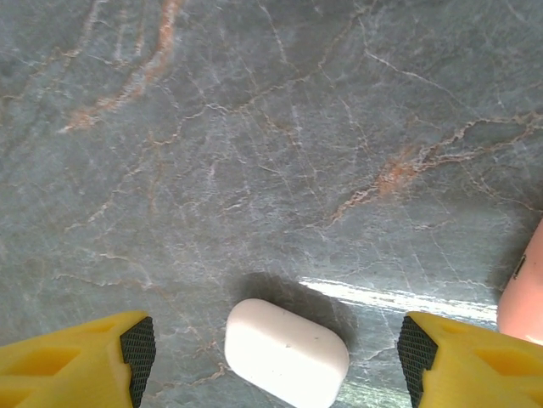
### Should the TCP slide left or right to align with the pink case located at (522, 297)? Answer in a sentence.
I'm going with right.

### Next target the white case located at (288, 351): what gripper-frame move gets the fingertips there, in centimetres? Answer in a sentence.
It needs 0.5 cm to the right, 5.0 cm down and 3.3 cm forward.

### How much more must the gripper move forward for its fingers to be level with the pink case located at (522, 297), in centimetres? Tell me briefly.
About 1.1 cm.

